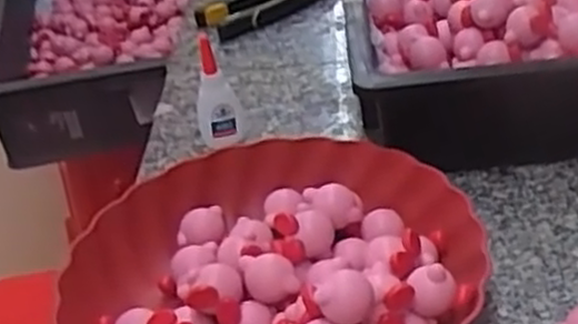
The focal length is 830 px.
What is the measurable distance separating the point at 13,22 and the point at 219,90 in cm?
91.9

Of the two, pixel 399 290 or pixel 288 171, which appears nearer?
pixel 399 290

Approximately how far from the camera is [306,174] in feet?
1.832

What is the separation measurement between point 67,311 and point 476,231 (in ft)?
0.770

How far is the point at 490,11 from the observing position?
0.610 metres

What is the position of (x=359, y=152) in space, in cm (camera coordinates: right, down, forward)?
(4.8, -0.6, 55.3)

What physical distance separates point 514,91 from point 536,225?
93mm

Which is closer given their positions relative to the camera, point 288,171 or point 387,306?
point 387,306

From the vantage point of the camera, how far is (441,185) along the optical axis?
1.701ft

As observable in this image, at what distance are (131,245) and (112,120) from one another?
56.0 centimetres

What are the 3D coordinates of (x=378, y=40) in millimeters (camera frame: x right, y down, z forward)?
(73, -97, 666)

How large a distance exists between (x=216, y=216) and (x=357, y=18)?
0.181 meters

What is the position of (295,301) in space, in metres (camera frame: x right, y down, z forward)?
(0.004, 0.078, 0.465)

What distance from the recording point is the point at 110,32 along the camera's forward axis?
1.295 metres

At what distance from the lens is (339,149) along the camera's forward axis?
560 mm

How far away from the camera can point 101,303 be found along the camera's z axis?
49.8cm

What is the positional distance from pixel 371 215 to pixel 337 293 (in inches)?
4.71

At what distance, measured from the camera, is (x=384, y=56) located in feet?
2.175

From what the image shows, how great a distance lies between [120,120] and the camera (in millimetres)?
1074

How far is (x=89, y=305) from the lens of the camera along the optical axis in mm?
485
